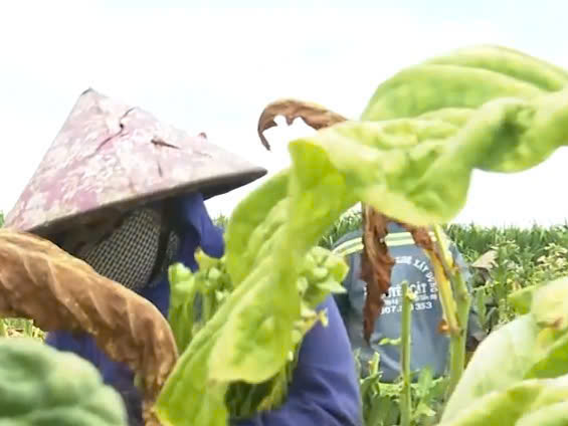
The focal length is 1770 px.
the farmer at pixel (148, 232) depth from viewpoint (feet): 10
